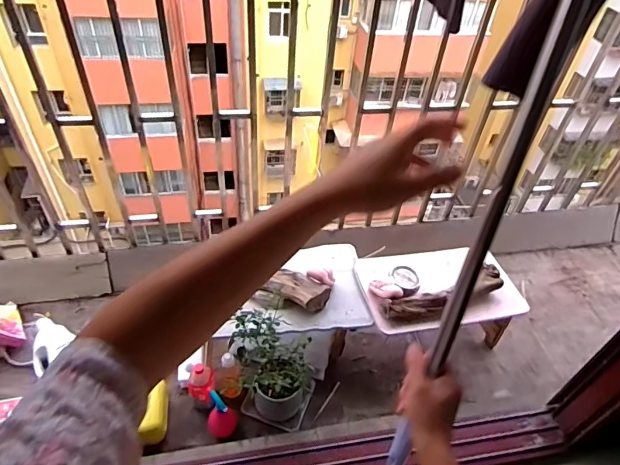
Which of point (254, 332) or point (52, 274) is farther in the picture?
point (52, 274)

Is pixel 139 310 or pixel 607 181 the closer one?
pixel 139 310

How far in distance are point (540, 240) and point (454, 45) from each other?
1.205 meters

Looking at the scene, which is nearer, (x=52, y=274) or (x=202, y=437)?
(x=202, y=437)

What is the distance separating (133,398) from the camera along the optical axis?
32.0cm

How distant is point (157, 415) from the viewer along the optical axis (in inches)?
53.31

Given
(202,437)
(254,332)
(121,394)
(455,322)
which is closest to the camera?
(121,394)

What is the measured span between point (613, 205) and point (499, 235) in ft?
1.910

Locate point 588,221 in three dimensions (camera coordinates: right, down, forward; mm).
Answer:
(1373, -56, 2193)

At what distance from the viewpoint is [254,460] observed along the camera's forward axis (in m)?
1.377

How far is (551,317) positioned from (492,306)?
0.537m

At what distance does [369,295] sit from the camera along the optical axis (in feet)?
5.037

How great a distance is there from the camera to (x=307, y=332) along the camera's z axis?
4.558ft

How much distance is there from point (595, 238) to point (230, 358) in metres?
1.909

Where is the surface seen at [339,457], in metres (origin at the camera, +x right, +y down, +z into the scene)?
(0.091, 0.693, 1.369)

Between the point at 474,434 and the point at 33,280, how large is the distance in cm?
172.6

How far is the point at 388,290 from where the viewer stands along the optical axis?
1.466m

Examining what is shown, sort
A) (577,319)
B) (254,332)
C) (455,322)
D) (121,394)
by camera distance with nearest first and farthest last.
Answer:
(121,394) → (455,322) → (254,332) → (577,319)

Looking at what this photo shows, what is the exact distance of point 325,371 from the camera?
1617 mm

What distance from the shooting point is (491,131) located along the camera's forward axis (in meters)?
1.871

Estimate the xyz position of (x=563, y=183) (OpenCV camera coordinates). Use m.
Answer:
(1.149, -0.224, 2.018)

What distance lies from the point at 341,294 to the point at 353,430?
44.4cm

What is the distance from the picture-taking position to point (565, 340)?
1.892m
